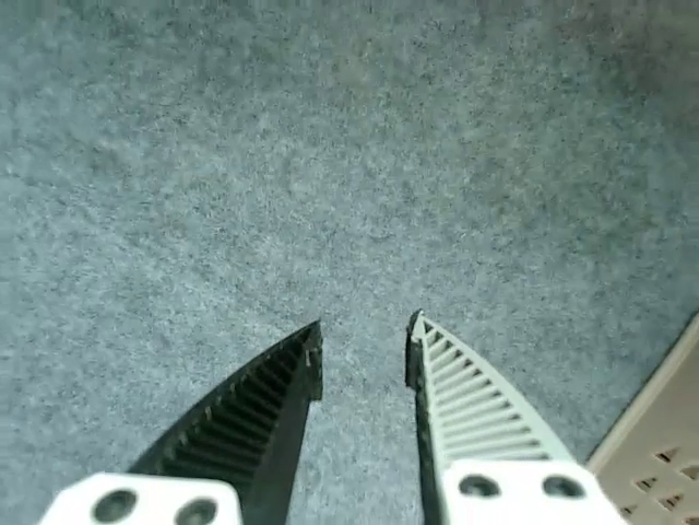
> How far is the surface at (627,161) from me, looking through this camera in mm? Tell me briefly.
The surface at (627,161) sits 247 millimetres from the camera.
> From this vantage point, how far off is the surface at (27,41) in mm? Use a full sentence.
As far as I can tell, the surface at (27,41) is 234 millimetres from the camera.
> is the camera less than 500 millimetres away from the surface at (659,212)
Yes
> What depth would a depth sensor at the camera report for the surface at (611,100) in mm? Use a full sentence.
The estimated depth of the surface at (611,100) from the camera is 246 millimetres.
